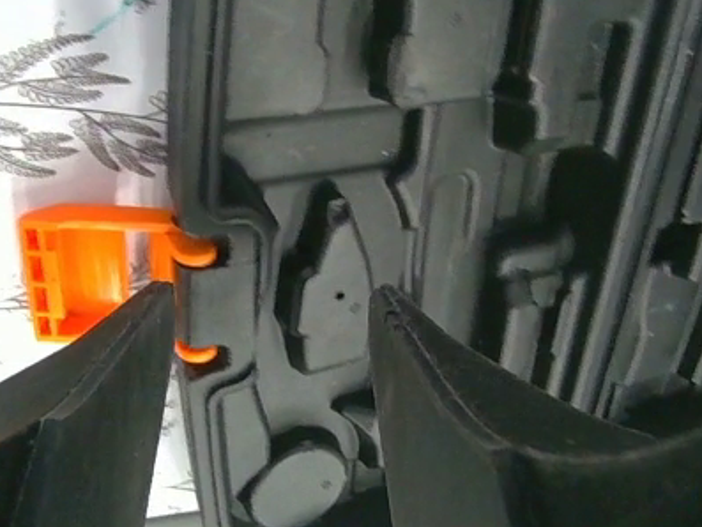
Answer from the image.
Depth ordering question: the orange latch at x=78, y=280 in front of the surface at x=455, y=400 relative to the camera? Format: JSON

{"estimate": false}

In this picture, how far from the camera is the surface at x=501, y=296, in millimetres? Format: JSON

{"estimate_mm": 232}

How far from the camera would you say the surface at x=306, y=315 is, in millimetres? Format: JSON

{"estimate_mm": 196}

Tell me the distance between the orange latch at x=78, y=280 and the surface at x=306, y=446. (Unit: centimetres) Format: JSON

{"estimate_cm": 9.2}

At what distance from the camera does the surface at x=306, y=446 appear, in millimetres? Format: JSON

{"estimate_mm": 224}

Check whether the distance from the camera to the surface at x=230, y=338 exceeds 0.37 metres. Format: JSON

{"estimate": false}

